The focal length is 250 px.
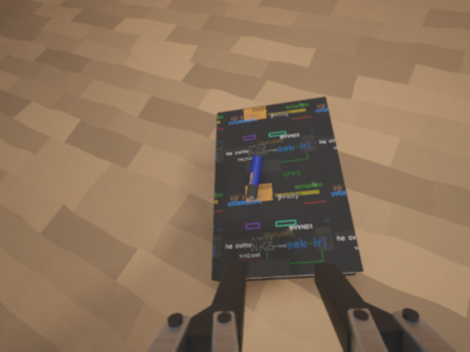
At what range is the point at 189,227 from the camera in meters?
0.290

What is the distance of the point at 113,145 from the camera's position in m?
0.373

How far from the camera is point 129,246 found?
0.297 metres

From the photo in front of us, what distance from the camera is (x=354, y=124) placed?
0.295 m

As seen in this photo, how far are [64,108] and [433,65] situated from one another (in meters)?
0.542

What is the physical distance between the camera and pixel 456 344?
0.621ft

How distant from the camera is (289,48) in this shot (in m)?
0.376

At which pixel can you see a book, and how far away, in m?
(288, 195), 0.240 m

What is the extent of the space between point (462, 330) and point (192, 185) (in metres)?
0.288

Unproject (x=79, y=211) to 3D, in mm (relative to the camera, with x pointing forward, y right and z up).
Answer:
(335, -194, -44)

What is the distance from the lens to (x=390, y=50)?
1.083 ft

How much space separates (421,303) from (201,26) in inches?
19.39

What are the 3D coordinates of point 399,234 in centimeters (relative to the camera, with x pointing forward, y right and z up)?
(23.3, 15.9, -5.6)

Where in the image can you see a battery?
(254, 178)

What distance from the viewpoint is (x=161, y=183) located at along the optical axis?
1.064ft

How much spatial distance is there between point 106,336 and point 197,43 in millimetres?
421
